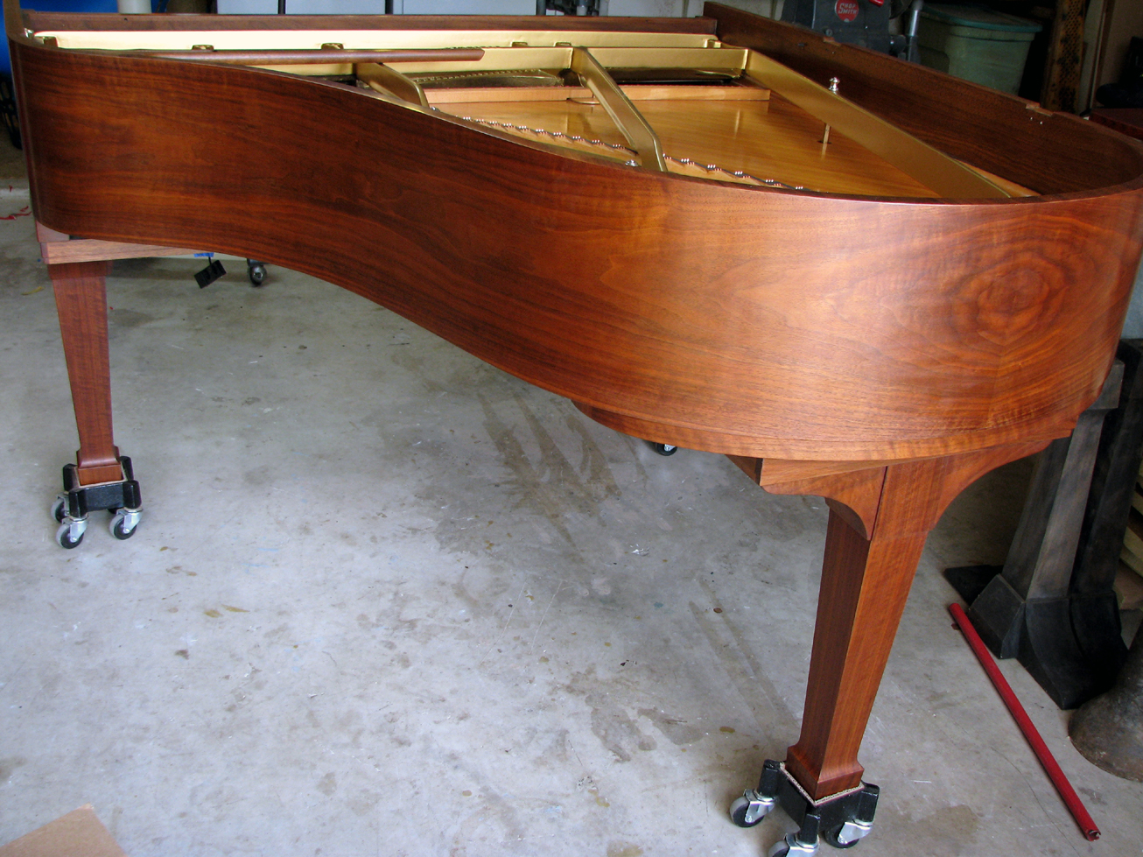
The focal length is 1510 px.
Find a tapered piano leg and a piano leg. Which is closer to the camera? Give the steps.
Tapered piano leg: pixel (854, 625), depth ≈ 243.8 cm
Piano leg: pixel (92, 408), depth ≈ 324.6 cm
Compare the depths: 243.8 < 324.6
Answer: tapered piano leg
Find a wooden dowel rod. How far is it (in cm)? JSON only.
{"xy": [316, 55], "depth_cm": 287.5}
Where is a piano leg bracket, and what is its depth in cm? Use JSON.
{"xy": [96, 501], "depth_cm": 329.1}
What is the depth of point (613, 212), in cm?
212.6
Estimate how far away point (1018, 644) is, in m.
3.093
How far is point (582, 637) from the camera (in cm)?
308.8
